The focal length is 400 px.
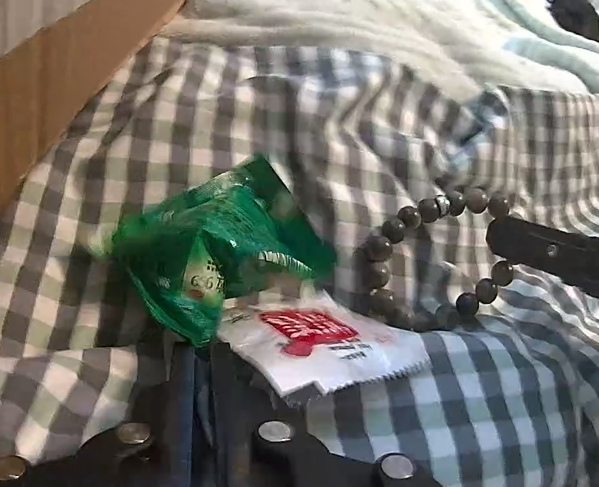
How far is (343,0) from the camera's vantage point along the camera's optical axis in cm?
24.1

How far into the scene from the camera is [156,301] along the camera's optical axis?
0.119m

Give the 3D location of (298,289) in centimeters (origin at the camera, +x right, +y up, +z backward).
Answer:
(0.0, -1.7, -14.5)

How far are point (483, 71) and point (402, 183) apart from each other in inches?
5.37

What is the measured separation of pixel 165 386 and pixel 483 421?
0.354ft

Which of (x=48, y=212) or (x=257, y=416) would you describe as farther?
(x=48, y=212)

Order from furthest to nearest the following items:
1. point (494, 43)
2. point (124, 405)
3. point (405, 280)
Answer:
point (494, 43) → point (405, 280) → point (124, 405)

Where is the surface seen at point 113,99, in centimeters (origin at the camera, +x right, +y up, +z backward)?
(-9.0, 7.4, -17.5)

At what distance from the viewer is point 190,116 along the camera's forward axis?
0.171 metres

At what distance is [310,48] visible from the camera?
0.221m

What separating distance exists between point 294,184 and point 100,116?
99 mm

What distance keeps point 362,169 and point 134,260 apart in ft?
0.376

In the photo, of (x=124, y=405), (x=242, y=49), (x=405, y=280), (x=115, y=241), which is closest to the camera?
(x=124, y=405)

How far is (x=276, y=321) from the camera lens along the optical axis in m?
0.125

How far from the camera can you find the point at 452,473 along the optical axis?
10.5cm

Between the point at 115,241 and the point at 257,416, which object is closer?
the point at 257,416

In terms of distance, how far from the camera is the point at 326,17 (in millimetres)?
231

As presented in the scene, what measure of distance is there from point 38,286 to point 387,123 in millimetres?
195

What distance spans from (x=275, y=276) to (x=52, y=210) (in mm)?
97

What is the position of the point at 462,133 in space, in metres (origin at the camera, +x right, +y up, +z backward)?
(0.107, 0.068, -0.234)

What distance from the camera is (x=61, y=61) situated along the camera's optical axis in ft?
0.279

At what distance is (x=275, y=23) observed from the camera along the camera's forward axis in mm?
227

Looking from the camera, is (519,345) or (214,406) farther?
(519,345)
